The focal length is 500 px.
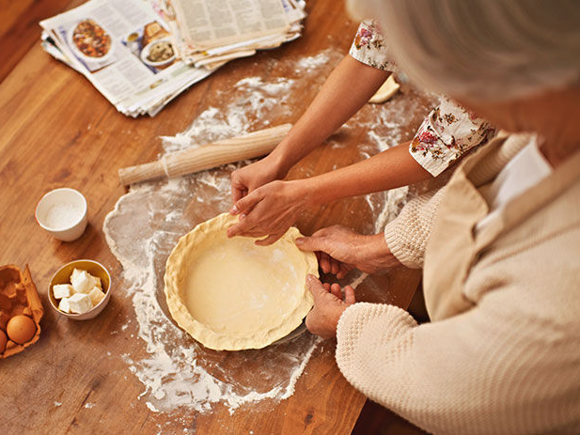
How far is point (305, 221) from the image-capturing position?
141cm

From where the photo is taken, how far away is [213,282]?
1.30 m

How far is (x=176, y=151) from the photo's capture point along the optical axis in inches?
58.7

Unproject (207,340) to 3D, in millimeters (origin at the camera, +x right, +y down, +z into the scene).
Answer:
(-194, 289, 1170)

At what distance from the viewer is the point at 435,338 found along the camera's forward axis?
0.88 metres

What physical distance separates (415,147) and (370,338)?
0.48m

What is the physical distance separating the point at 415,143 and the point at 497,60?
0.69 m

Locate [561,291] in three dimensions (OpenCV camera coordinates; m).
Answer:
(0.36, 0.10, 0.67)

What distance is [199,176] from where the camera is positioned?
1464mm

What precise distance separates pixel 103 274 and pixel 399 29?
96 centimetres

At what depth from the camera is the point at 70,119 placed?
1.53 m

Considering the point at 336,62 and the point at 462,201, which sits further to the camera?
the point at 336,62

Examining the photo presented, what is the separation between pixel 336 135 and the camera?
153 cm

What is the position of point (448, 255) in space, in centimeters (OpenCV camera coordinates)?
(27, 6, 86)

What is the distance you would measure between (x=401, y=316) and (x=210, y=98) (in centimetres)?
94

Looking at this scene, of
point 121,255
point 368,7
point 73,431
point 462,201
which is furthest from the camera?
point 121,255

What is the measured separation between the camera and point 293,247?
133 centimetres

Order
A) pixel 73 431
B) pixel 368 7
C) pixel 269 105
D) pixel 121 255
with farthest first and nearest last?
pixel 269 105 > pixel 121 255 > pixel 73 431 > pixel 368 7

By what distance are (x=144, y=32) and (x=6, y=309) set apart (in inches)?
40.3

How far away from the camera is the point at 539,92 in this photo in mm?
546

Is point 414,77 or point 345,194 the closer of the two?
point 414,77

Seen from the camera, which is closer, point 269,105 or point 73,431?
point 73,431

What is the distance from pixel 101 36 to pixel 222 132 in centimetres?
59
